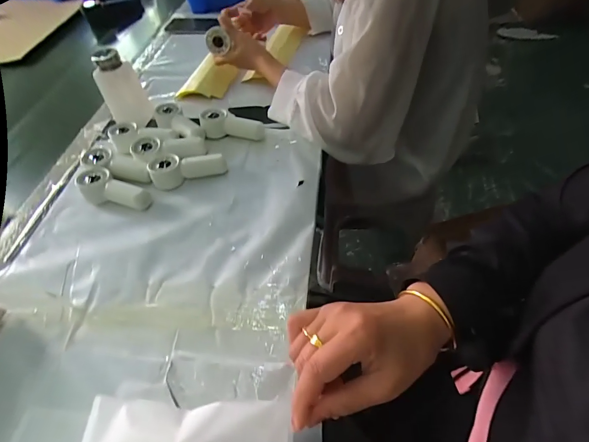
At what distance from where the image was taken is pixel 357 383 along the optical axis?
10.39 inches

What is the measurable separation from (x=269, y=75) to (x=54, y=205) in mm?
414

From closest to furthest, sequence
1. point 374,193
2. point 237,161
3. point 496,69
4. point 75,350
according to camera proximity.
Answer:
1. point 75,350
2. point 237,161
3. point 374,193
4. point 496,69

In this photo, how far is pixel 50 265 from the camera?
0.441 metres

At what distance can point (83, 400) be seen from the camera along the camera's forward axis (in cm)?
33.2

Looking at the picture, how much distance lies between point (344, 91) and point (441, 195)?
1.036 meters

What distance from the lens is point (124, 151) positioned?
565mm

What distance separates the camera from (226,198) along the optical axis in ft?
1.620

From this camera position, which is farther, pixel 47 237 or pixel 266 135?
pixel 266 135

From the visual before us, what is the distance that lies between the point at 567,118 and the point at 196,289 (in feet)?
6.347

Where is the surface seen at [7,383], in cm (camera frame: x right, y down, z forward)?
(-29.0, 16.4, 34.9)

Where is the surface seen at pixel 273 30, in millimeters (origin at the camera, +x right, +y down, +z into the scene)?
(-47, -427, 776)

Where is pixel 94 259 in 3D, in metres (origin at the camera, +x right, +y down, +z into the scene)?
(-0.255, 0.049, 0.440)

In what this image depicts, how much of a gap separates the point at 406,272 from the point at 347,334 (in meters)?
0.616

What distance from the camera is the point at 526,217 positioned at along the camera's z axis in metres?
0.345

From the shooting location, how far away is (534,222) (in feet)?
1.096

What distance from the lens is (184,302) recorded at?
0.396 metres

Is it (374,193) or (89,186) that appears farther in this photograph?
(374,193)

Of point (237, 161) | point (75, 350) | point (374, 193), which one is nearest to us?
point (75, 350)

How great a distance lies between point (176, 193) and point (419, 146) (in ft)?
1.464

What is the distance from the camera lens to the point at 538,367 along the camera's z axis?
214 mm

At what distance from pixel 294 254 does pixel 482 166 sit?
138.1cm

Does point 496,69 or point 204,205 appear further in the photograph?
point 496,69
